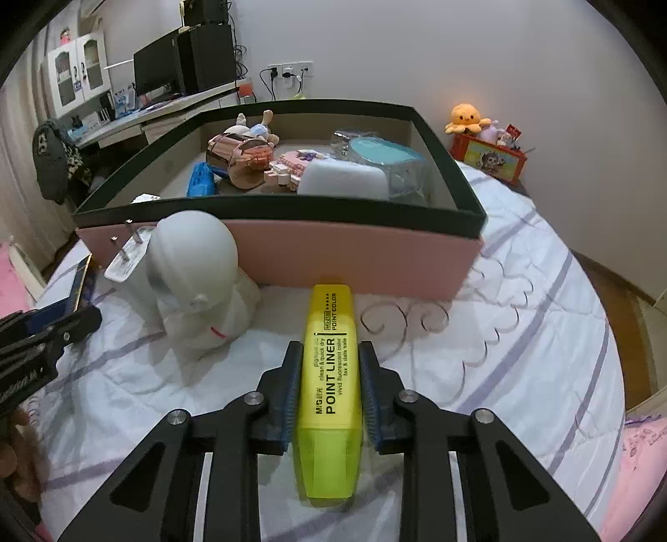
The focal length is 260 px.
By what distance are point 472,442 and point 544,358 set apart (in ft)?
0.331

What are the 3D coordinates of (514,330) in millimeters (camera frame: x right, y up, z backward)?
(110, -26, -122)

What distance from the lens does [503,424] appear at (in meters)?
0.055

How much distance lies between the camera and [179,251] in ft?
0.272

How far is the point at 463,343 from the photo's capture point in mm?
120

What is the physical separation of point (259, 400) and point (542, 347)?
0.156 m

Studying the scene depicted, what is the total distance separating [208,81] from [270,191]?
1188 millimetres

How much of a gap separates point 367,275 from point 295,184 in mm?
96

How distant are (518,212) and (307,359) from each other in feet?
0.791

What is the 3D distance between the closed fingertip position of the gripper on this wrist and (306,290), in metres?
0.039

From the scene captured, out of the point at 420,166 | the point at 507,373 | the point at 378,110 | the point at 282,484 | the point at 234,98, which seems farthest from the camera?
the point at 234,98

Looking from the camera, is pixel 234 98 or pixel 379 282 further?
pixel 234 98

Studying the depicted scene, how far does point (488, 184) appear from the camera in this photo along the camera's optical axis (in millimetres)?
227

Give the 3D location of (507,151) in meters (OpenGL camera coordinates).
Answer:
(0.752, 0.568, -0.777)

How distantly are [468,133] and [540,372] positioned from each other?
1094mm

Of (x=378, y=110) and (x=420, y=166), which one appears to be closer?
(x=420, y=166)

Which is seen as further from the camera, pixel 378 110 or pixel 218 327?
pixel 378 110

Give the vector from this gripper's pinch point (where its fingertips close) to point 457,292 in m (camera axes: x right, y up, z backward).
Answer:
(0.071, 0.033, -0.003)

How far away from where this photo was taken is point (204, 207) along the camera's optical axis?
0.351ft

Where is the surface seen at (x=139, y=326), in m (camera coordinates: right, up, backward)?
(-0.117, -0.025, -0.127)

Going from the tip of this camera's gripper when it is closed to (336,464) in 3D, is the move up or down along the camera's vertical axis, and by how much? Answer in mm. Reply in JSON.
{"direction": "down", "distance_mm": 27}

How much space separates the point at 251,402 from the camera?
0.072 m

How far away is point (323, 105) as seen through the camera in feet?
0.815

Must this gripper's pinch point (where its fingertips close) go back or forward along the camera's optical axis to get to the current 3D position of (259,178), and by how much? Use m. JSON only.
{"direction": "forward", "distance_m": 0.076}

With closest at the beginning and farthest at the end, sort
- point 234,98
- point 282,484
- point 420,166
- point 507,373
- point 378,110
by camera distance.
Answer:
1. point 282,484
2. point 507,373
3. point 420,166
4. point 378,110
5. point 234,98

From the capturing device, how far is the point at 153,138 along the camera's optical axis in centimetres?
83.7

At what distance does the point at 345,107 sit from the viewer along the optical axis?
0.812 feet
